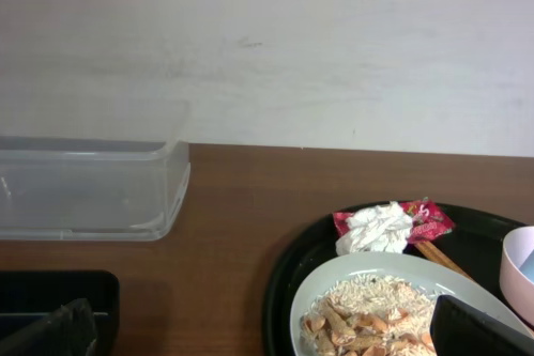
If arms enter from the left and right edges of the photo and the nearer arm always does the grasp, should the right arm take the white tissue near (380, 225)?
yes
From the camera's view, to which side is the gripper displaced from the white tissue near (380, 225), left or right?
left
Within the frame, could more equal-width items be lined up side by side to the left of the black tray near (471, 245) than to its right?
yes
